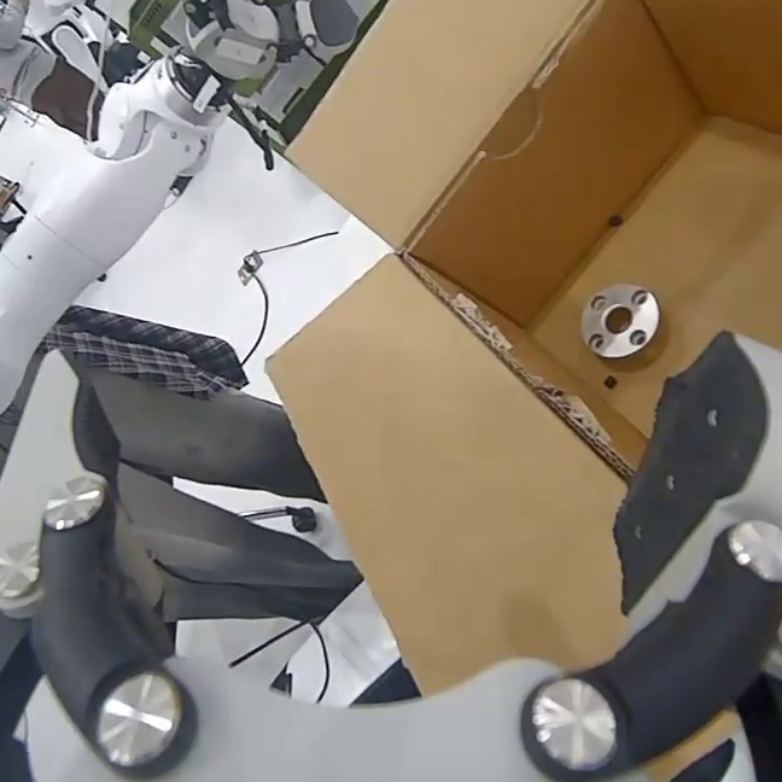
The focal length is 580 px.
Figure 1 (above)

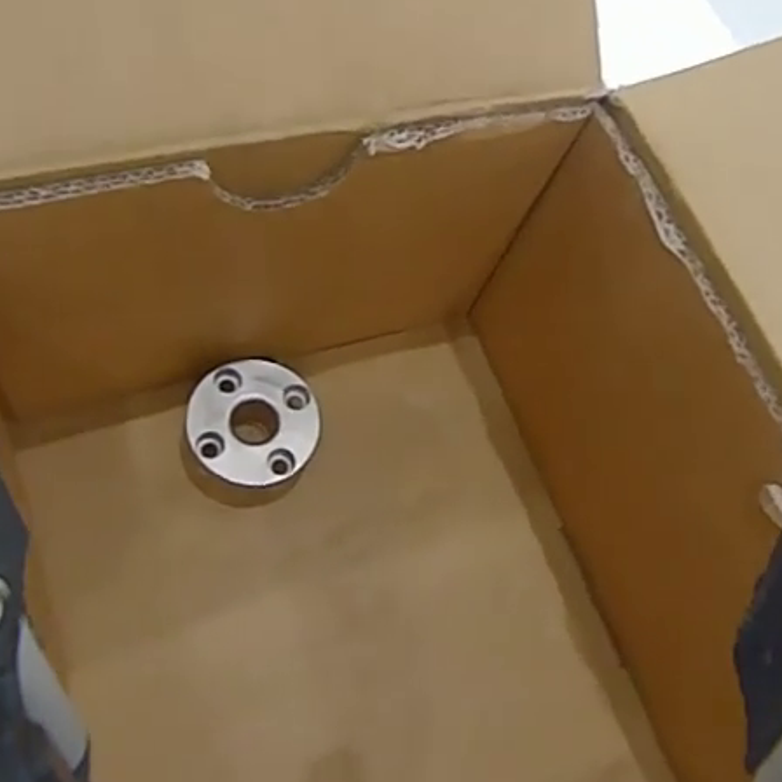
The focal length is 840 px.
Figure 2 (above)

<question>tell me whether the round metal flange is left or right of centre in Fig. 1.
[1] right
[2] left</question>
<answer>1</answer>
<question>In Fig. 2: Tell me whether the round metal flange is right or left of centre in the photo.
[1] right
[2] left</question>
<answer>2</answer>
